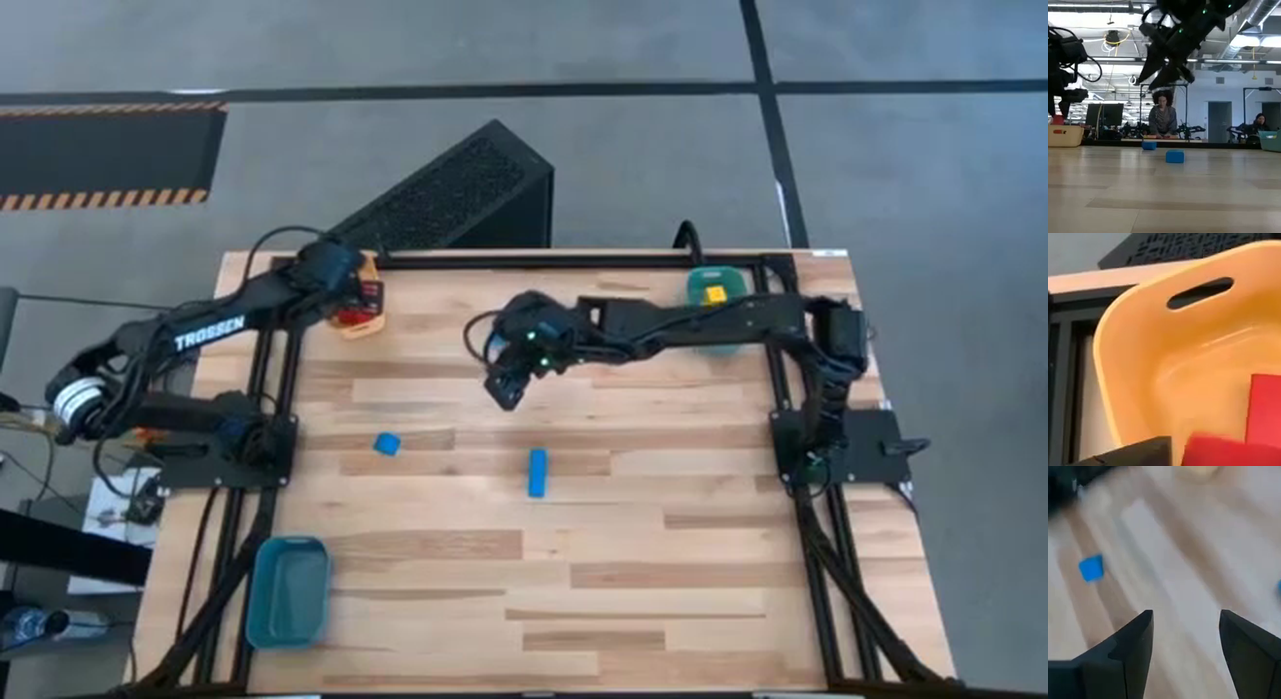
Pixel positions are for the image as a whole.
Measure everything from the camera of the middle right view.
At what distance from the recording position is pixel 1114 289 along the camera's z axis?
22.3 centimetres

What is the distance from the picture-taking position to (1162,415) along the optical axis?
0.199 m

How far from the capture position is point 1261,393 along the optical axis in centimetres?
18.1

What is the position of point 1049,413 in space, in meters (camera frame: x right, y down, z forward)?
(-0.060, 0.034, 0.201)

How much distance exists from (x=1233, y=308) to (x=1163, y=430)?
7.2 cm

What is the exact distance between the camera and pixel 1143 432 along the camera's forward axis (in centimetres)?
17.4

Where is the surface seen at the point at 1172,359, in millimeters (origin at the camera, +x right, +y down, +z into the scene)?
(4, 6, 208)

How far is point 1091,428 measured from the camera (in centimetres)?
20.9

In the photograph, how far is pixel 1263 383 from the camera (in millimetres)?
183

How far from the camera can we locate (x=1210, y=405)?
0.650 feet

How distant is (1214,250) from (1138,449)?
0.518 m

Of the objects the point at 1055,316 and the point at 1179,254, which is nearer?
the point at 1055,316

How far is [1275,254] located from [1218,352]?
2.47 inches

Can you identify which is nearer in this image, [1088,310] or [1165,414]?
[1165,414]

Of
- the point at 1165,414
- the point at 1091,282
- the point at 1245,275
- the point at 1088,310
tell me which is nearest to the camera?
the point at 1245,275

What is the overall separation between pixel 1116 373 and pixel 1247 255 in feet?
0.256

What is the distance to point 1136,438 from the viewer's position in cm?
16.0
